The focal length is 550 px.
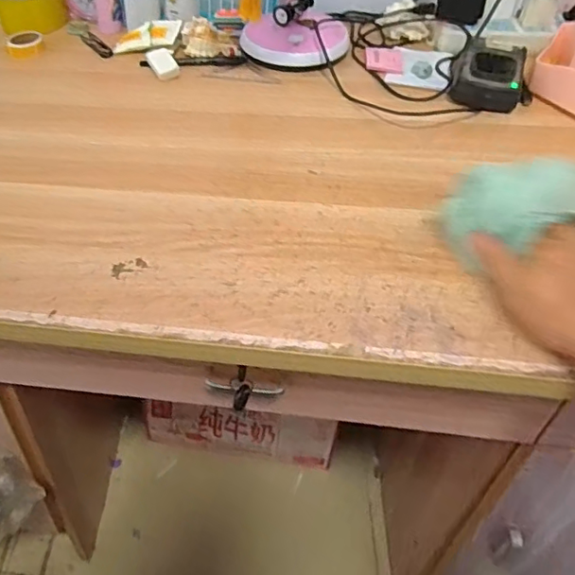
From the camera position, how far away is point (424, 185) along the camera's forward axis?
537mm

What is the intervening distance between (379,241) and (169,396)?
0.770ft

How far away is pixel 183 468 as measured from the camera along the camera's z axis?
1.084 meters

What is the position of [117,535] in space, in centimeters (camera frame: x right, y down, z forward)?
(-30.8, 42.3, 101.3)

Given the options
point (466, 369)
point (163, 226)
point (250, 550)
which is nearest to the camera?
point (466, 369)

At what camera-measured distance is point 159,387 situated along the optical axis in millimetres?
513

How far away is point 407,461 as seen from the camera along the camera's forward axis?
91.4 centimetres

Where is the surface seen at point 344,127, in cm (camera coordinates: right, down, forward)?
(5.9, -17.8, 59.8)

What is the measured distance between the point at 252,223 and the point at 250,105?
0.205 meters

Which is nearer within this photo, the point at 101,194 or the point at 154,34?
the point at 101,194

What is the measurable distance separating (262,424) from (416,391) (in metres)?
0.546

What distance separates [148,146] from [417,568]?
0.693 meters

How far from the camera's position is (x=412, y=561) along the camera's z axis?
894 mm

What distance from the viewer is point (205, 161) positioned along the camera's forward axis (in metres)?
0.540

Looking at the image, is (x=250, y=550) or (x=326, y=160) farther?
(x=250, y=550)

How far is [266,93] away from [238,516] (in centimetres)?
76.7

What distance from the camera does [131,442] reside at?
109.2 centimetres

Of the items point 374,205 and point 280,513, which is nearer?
point 374,205

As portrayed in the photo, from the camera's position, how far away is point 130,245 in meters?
0.453

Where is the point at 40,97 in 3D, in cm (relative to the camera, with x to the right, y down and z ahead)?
(-30.4, -23.2, 60.2)

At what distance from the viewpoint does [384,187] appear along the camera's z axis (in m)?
0.532

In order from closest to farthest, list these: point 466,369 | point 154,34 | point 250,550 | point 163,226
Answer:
point 466,369 < point 163,226 < point 154,34 < point 250,550

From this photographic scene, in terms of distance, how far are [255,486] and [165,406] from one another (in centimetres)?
22.3
